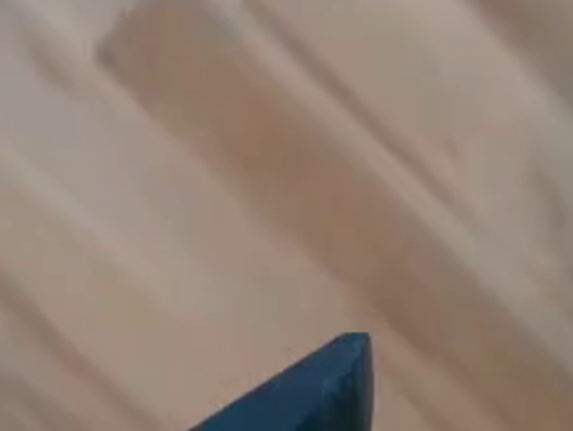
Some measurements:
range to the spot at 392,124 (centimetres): 24.3
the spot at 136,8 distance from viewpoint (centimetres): 25.4
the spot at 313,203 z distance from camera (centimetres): 25.6
